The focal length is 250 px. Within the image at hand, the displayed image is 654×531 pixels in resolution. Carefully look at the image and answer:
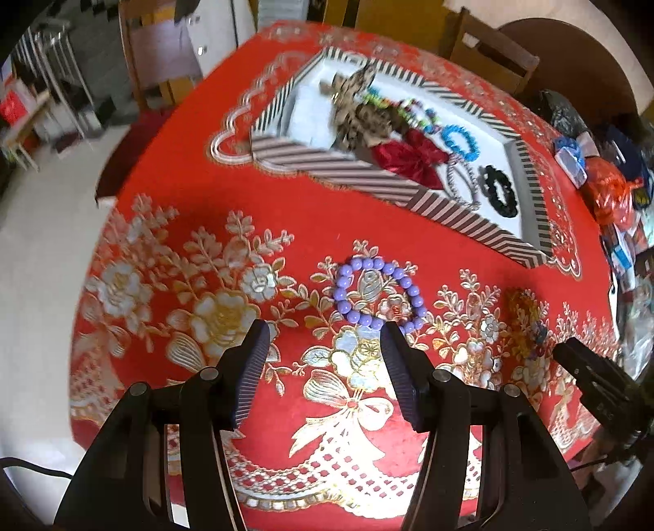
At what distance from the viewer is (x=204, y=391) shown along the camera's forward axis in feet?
0.219

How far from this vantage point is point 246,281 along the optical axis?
176 millimetres

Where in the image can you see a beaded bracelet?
(378,295)

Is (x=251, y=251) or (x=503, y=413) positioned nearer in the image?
(x=503, y=413)

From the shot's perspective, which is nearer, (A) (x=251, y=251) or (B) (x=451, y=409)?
(B) (x=451, y=409)

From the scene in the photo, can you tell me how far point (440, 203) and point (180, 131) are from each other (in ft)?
0.897

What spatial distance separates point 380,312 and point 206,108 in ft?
0.953

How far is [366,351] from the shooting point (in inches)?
6.79

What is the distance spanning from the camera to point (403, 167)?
0.206 meters

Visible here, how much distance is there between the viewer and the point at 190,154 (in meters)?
0.206

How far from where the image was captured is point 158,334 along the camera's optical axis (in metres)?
0.152

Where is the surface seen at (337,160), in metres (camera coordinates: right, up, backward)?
(0.011, 0.083, -0.183)

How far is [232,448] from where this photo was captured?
135 millimetres

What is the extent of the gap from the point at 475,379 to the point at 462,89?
0.505m

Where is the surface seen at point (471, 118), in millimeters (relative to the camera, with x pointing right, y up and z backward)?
(223, 225, -285)

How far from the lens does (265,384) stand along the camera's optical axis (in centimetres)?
15.5

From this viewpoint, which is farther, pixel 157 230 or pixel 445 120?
pixel 445 120
